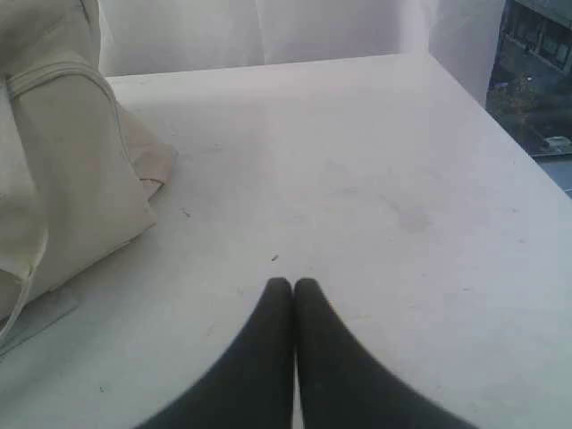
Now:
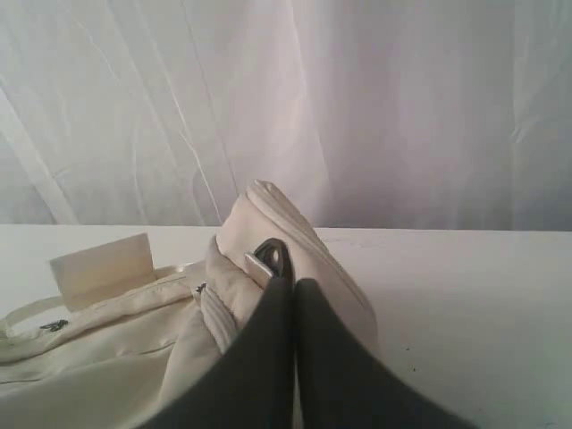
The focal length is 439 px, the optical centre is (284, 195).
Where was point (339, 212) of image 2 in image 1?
[127, 69]
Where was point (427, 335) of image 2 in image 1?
[188, 120]
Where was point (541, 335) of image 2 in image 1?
[267, 111]
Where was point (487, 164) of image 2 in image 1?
[242, 15]
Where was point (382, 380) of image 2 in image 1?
on the gripper
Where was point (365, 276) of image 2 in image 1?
[145, 98]
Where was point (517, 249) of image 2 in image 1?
[263, 75]
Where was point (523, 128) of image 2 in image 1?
out of view
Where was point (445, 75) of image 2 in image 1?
out of view
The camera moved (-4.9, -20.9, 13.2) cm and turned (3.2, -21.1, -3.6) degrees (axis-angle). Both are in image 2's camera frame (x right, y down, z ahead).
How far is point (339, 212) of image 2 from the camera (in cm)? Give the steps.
Same point in image 1: (127, 69)
Lens distortion: small
With the camera's turn undone = (127, 69) rotated by (-3.2, 21.1, 3.6) degrees = (303, 97)
Parallax in y = 97 - 212 = -115 px
Pixels from centre = 97 - 195 = -98 px
Depth = (focal length × move down - pixels from centre × move ahead) / parallax = (439 × (-20.9) - (-98) × 13.2) / (-115) = (-9175.1 - (-1293.6)) / (-115) = -7881.5 / (-115) = 68.5 cm
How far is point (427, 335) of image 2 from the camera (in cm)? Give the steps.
Same point in image 1: (188, 120)
Lens distortion: small
With the camera's turn undone = (188, 120) rotated by (-3.2, 21.1, 3.6) degrees = (356, 145)
Parallax in y = 145 - 335 = -190 px
Pixels from centre = 145 - 195 = -50 px
Depth = (focal length × move down - pixels from centre × move ahead) / parallax = (439 × (-20.9) - (-50) × 13.2) / (-190) = (-9175.1 - (-660)) / (-190) = -8515.1 / (-190) = 44.8 cm
